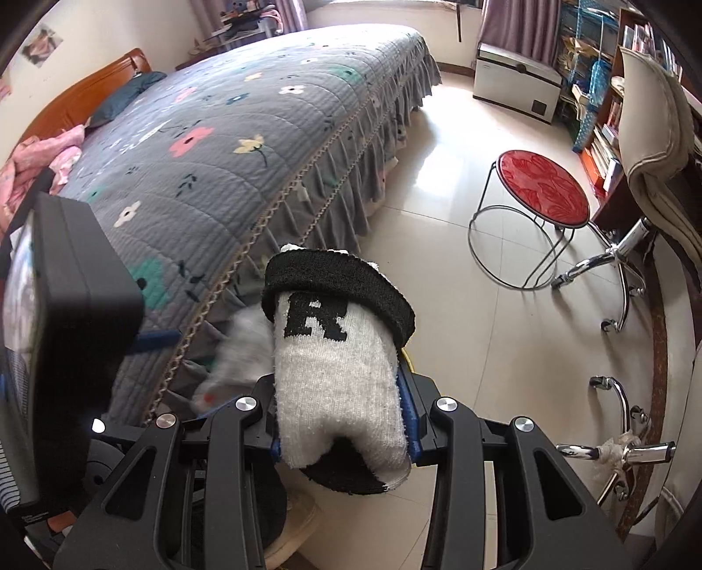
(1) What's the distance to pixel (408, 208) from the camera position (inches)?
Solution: approximately 33.7 in
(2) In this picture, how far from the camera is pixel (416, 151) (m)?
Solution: approximately 1.006 m
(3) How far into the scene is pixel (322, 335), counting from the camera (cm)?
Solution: approximately 8.0 cm
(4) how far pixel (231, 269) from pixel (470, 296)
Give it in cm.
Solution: approximately 60.8 cm
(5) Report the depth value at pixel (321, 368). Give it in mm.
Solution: approximately 74 mm
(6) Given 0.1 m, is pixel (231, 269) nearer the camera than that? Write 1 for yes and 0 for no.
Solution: 0
